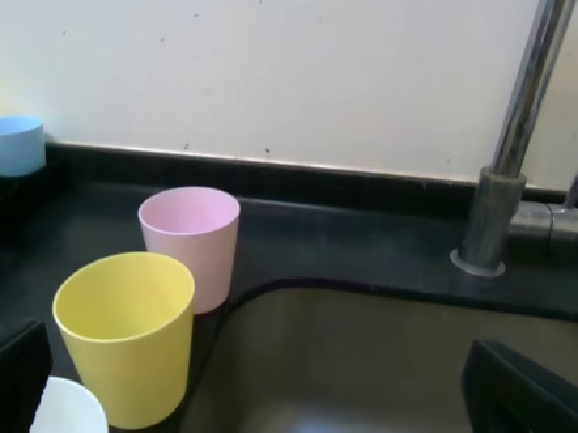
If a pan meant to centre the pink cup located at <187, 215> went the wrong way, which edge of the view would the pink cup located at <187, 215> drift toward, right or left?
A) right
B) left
B
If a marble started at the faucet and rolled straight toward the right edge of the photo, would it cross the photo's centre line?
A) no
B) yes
A
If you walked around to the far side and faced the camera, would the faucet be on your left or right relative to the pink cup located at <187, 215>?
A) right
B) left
B
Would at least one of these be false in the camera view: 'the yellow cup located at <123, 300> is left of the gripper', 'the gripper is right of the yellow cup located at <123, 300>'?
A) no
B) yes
A
